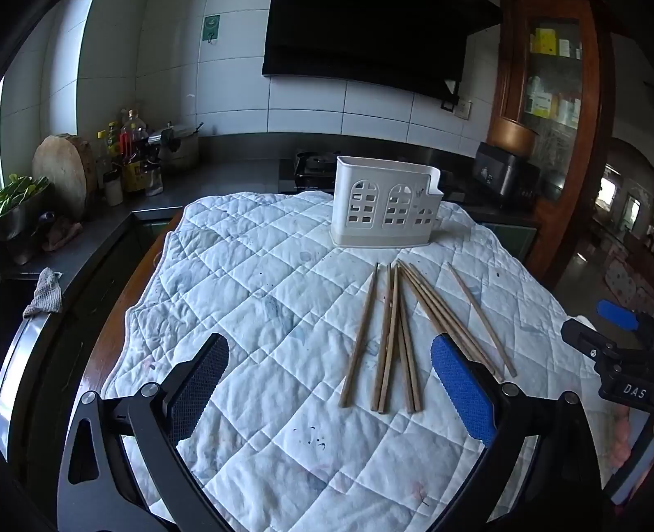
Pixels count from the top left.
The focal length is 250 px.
Q1. How far away does the surface at (416, 416) sit from the point where this was shot?
A1. Depth: 0.200 m.

Q2. How much greater is the camera distance to the surface at (499, 247) than to the surface at (350, 311)?
A2. I'd say 0.189 m.

Q3. Tell me how far into the scene the surface at (326, 373) sits, measured from the camera.
A3. 0.237 m from the camera.

